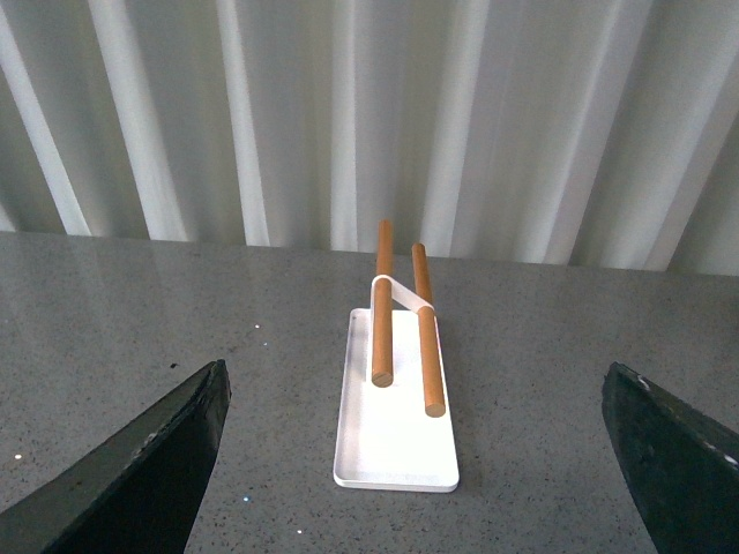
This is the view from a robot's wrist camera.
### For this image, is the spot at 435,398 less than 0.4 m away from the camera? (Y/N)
Y

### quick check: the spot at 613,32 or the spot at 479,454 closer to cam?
The spot at 479,454, I think.

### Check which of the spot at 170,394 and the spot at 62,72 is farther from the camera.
My answer is the spot at 62,72.

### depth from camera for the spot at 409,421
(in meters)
It's 0.450 m away.

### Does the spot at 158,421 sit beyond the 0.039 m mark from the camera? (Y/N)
Y

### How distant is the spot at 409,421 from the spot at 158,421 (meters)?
Around 0.397 m, point to point.

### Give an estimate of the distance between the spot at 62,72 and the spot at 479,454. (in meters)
~0.727 m

